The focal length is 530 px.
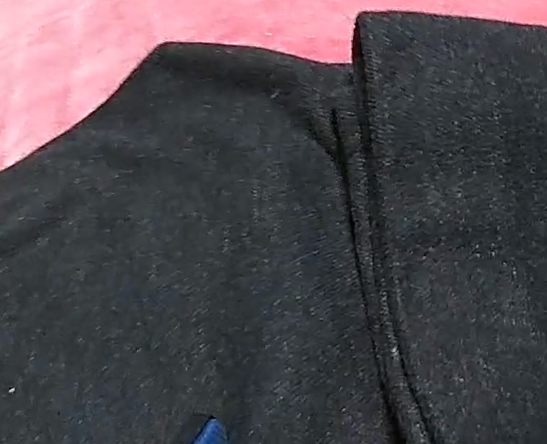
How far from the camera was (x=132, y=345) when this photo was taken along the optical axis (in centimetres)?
14.8

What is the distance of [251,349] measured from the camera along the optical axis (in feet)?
0.460

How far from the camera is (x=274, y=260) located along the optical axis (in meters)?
0.158

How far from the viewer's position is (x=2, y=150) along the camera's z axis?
23.6 centimetres

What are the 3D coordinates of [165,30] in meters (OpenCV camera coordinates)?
(-0.065, -0.107, 0.279)

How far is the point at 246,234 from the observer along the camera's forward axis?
6.55 inches

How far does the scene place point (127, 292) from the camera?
0.160 meters

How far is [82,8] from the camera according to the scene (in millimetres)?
340

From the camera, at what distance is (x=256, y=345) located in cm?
14.1

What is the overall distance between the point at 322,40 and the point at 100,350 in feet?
0.560

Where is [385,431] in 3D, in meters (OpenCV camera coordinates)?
(0.026, 0.051, 0.117)

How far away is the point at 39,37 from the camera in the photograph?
12.64 inches

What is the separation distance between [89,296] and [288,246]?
67 millimetres

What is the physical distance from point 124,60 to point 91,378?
180mm

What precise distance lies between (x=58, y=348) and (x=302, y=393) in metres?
0.080

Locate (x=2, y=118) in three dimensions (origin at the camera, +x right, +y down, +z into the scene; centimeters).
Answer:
(-15.2, -5.8, 25.8)
